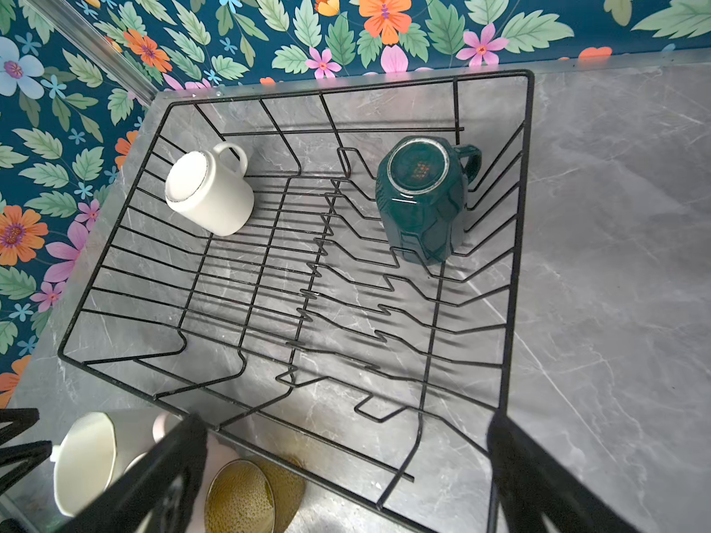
Imagine looking back at the camera from the far side of the scene. Would the white mug near column 206, row 191 be on your left or right compared to the dark green mug near column 422, row 185?
Options: right | left
Answer: right
Put a dot at the midpoint of the white mug near column 206, row 191 and the dark green mug near column 422, row 185: is the dark green mug near column 422, row 185 to the dot's left or right?
Options: left | right
Answer: right
Which of the white mug near column 206, row 191 or the dark green mug near column 422, row 185 could a straight wire from the camera reach only using the longer length?
Options: the dark green mug | the white mug
Answer: the white mug
